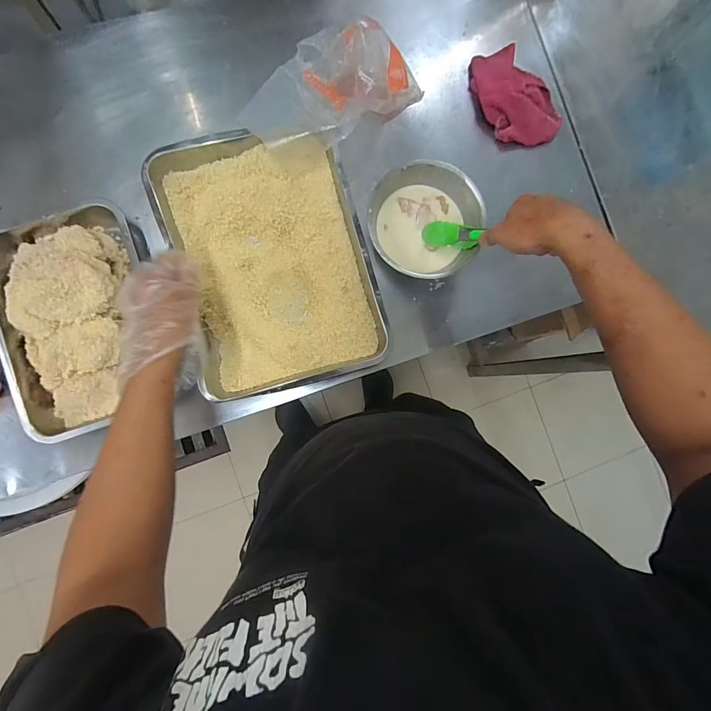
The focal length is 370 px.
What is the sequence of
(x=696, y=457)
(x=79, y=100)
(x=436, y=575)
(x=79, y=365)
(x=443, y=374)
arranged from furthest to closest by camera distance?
(x=443, y=374)
(x=79, y=100)
(x=79, y=365)
(x=696, y=457)
(x=436, y=575)

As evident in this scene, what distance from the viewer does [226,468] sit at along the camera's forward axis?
1385mm

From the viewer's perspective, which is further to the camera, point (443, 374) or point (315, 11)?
point (443, 374)

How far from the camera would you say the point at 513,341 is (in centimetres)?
134.9

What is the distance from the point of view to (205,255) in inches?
22.31

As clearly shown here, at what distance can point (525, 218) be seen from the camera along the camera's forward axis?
15.12 inches

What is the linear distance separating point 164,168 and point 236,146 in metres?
0.111

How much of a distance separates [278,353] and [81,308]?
0.882 ft

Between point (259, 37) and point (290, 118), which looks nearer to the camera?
point (290, 118)

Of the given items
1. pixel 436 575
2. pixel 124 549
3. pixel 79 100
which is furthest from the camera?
pixel 79 100

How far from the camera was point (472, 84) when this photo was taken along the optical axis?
62.3 centimetres

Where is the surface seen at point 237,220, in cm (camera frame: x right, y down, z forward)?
(-18.3, -20.9, 57.4)

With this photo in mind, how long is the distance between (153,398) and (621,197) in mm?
791

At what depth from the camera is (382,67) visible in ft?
1.768

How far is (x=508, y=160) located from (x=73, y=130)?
0.700 m

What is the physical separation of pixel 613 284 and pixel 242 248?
1.603ft

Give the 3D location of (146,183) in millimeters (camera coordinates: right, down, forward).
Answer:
(-299, -247, 531)

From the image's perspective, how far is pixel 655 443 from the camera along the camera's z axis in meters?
0.332

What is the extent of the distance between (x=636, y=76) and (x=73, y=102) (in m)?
0.954

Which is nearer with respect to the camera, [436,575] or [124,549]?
[436,575]

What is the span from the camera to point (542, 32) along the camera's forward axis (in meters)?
0.650

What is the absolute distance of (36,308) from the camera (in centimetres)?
50.0

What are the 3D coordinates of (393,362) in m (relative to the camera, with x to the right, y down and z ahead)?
(0.063, 0.012, 0.606)
